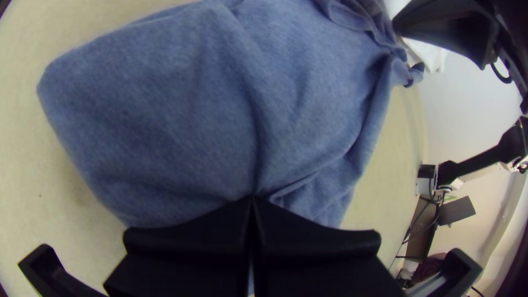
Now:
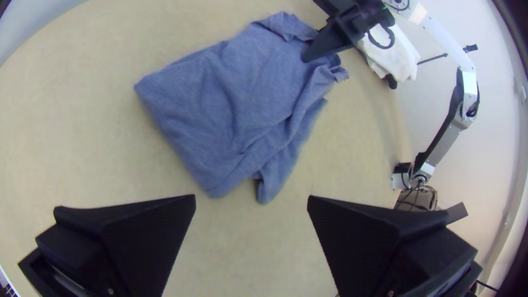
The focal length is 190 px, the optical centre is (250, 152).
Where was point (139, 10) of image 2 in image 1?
out of view
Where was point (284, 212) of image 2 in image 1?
hidden
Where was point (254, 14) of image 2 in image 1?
out of view
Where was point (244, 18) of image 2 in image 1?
out of view
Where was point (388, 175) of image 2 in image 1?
[413, 179]
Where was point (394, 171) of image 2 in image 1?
[419, 174]
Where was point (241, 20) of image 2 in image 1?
out of view
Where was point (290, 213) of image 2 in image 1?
hidden
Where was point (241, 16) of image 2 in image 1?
out of view
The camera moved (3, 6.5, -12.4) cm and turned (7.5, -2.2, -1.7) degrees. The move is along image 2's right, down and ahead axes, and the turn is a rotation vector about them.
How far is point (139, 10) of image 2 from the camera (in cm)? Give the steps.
In image 1: out of view, so can't triangulate
Depth by eye ≈ 19.0 cm
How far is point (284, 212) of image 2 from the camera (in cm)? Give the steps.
In image 1: hidden, so can't triangulate
Depth by eye ≈ 26.8 cm
